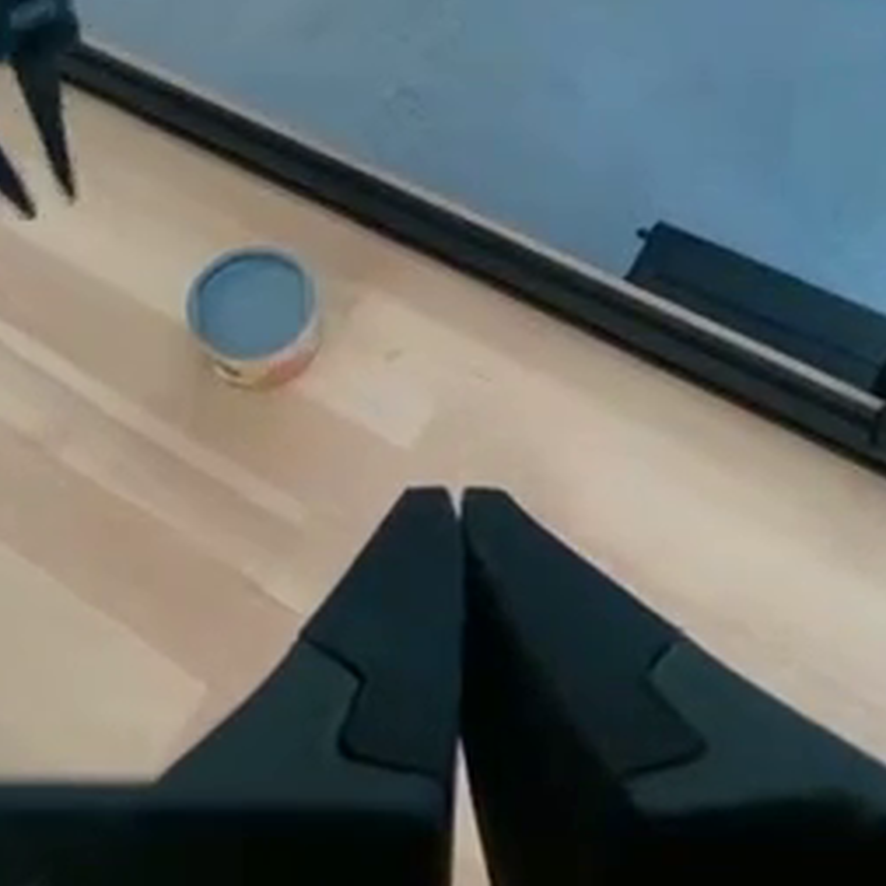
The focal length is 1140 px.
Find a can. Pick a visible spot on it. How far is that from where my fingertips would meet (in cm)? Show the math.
Where the fingertips would meet: pixel (459, 534), depth ≈ 10.9 cm
Can: pixel (250, 309), depth ≈ 56.7 cm
Forward = object depth − fingertip depth = 56.7 − 10.9 = 45.8 cm
Right of the fingertips ≈ -6.0 cm
Down from the fingertips ≈ -3.4 cm
Distance = √(forward² + right² + down²) = √(45.8² + (-6.0)² + (-3.4)²) = 46.3 cm
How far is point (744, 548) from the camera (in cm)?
51.4
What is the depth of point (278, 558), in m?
0.533
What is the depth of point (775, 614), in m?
0.499
